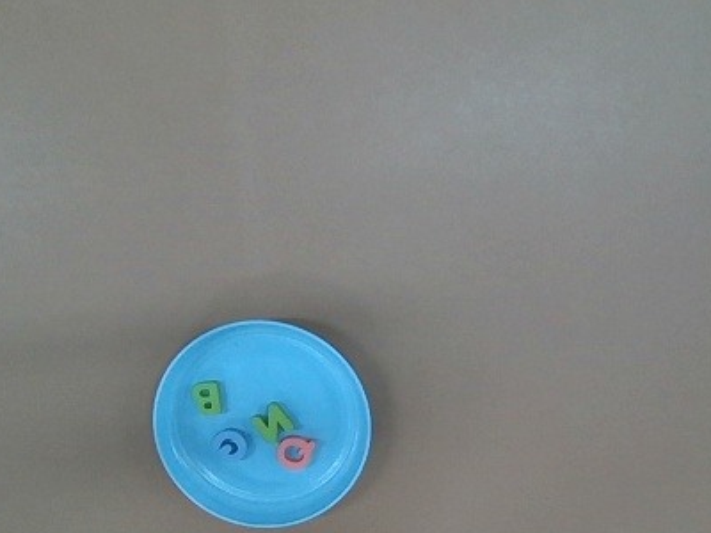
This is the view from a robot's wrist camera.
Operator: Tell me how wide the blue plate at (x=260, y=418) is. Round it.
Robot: 0.20 m.
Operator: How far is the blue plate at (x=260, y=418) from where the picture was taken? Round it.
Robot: 0.64 m.
